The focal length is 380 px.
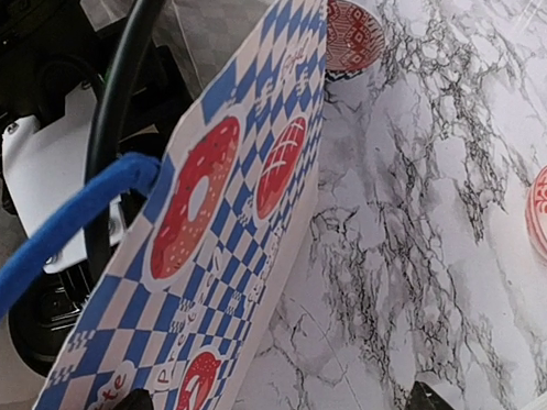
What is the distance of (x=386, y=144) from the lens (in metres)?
0.39

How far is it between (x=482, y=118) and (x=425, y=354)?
285 mm

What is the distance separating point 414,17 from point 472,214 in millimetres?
294

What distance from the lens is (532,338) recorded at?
0.32 metres

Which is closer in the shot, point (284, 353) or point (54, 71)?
point (54, 71)

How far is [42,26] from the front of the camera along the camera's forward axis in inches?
4.50

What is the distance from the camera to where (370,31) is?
0.39 metres

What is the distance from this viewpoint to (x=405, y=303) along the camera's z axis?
0.33m

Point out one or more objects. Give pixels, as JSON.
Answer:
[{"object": "checkered bag wall", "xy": [208, 233]}]

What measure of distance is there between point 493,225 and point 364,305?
0.17m

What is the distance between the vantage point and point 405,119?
402 mm

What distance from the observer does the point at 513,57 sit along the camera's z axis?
0.45m

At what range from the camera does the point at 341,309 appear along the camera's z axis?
0.33m

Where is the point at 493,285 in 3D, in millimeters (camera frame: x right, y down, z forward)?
(224, 80, 335)

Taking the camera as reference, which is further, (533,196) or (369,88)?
(369,88)

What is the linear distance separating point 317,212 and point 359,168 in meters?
0.07

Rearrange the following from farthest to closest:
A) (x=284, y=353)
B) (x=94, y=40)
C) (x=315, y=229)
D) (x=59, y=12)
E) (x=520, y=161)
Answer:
(x=520, y=161)
(x=315, y=229)
(x=284, y=353)
(x=94, y=40)
(x=59, y=12)

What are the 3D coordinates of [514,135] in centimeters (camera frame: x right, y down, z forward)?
(29.6, -8.8, 39.9)
